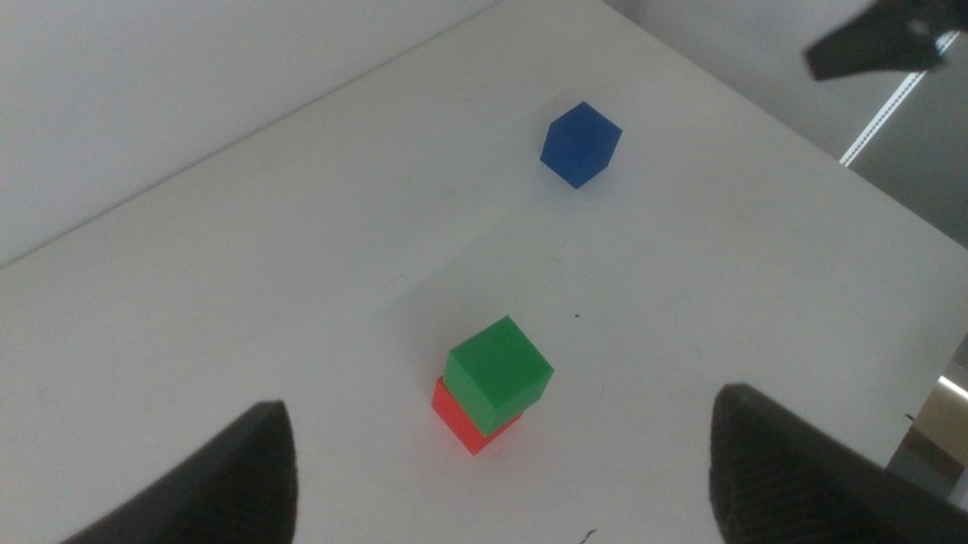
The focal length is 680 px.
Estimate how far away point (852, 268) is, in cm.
66.2
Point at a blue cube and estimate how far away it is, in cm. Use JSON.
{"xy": [583, 133], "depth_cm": 65.6}
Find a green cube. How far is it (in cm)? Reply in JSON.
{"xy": [499, 370], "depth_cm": 43.8}
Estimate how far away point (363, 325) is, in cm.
58.3
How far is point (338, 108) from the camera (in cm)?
74.0
